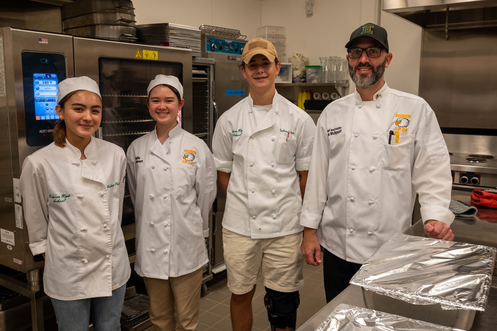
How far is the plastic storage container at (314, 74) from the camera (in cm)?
457.4
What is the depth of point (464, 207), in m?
1.919
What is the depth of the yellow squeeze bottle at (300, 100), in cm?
483.2
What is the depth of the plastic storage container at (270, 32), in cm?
489.1
